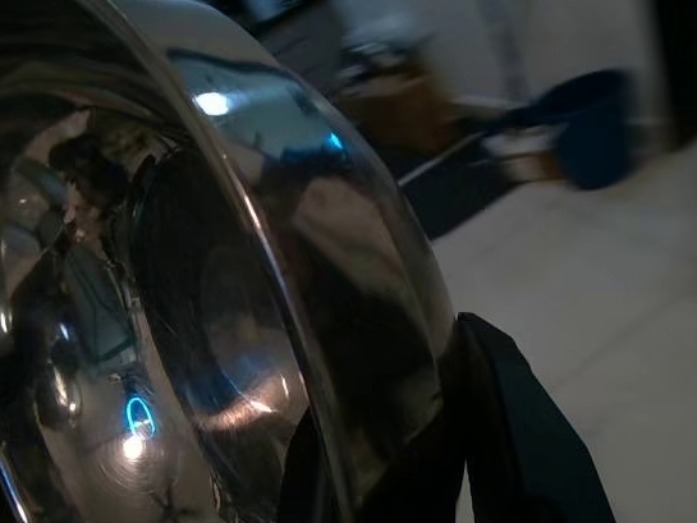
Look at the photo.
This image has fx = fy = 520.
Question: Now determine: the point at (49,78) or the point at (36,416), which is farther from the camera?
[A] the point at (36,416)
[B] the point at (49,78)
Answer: A

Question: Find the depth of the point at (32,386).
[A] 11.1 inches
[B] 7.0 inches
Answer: B

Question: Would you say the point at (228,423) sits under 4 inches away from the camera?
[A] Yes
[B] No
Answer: B

